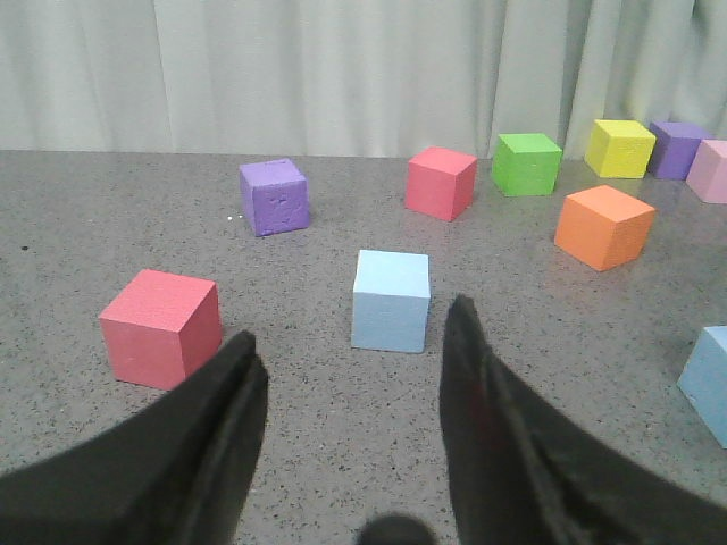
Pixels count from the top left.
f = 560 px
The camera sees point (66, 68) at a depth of 72.0 cm.
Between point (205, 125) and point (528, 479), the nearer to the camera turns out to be point (528, 479).
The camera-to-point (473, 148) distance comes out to 78.8 cm.
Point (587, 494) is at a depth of 6.6 cm.
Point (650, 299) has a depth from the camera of 52.6 cm.
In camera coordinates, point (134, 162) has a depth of 74.9 cm.
